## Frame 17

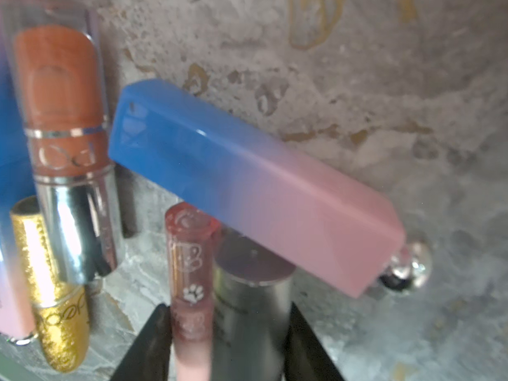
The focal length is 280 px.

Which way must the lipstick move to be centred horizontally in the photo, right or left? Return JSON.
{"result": "right"}

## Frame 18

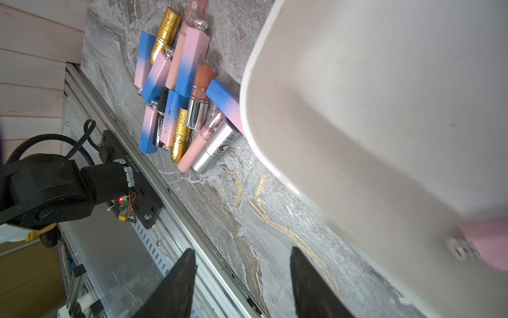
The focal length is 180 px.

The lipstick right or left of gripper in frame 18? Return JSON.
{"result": "left"}

